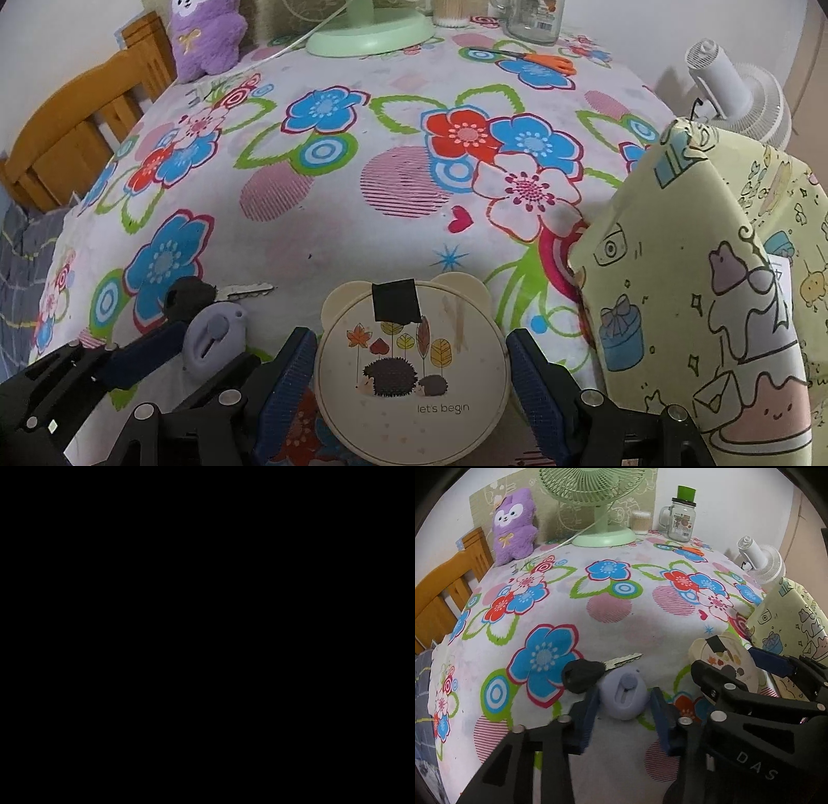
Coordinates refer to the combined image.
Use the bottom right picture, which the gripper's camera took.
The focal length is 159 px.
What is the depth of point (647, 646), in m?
0.15
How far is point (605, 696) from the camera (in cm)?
11.5
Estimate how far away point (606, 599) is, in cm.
19.3
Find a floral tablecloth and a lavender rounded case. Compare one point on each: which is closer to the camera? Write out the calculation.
Floral tablecloth: at (611, 623), depth: about 17.1 cm
Lavender rounded case: at (625, 698), depth: about 11.5 cm
Depths: 11.5 < 17.1
Closer to the camera: lavender rounded case
